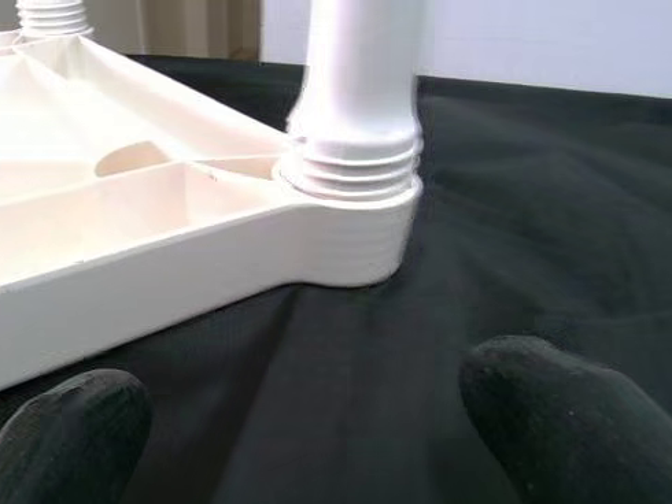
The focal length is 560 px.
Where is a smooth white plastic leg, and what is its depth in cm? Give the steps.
Pixel: (355, 130)
Edges: (300, 99), (414, 100)
Size in the image = sqrt((414 - 300)**2 + (100 - 99)**2) = 114 px
Physical size ~ 3.4 cm
Depth = focal length * physical size / size in the image = 560 * 3.4 / 114 = 16.7 cm
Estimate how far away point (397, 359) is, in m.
0.159
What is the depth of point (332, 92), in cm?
16.0
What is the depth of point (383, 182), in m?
0.164
